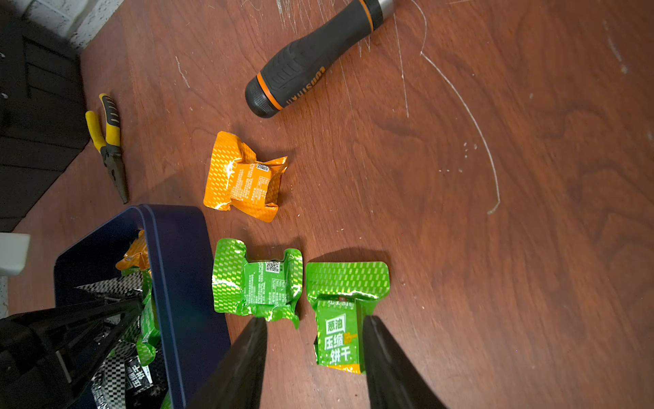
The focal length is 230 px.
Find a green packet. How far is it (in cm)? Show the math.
Pixel: (257, 288)
Endpoints: (213, 275), (302, 290)
Size in the image = sqrt((302 - 213)^2 + (290 - 275)^2) = 90 px
Actual size ≈ 7.8 cm
Depth = focal length * actual size / size in the image = 230 * 7.8 / 90 = 19.9 cm
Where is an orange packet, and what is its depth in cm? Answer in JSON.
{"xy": [244, 181], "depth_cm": 20.3}
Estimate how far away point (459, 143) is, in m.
0.151
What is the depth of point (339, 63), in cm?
18.9
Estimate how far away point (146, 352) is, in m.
0.233
